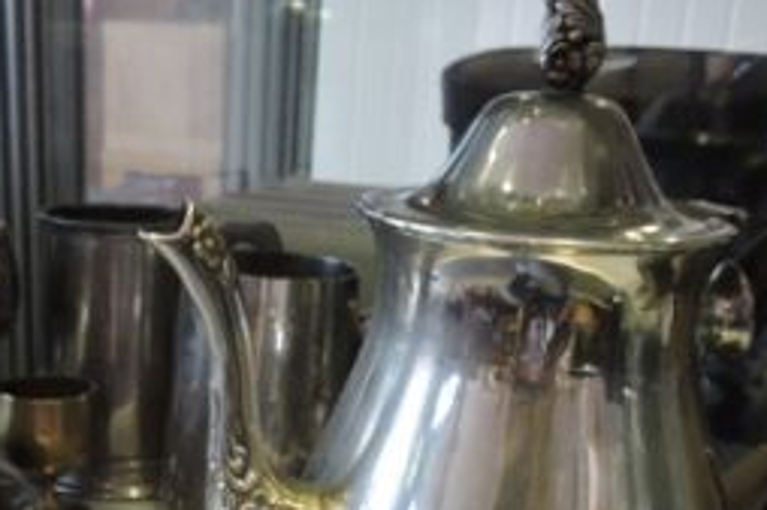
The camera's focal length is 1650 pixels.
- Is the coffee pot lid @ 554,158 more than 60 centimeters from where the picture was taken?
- No.
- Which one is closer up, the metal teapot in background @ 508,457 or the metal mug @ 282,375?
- The metal teapot in background, by the look of it.
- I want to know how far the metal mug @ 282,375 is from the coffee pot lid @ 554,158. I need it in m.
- Estimated: 0.170 meters.
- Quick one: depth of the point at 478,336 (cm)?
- That's 40.4 centimeters.
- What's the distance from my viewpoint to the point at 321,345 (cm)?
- 55.3 centimeters or so.
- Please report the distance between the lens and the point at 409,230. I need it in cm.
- Roughly 40.5 centimeters from the viewpoint.
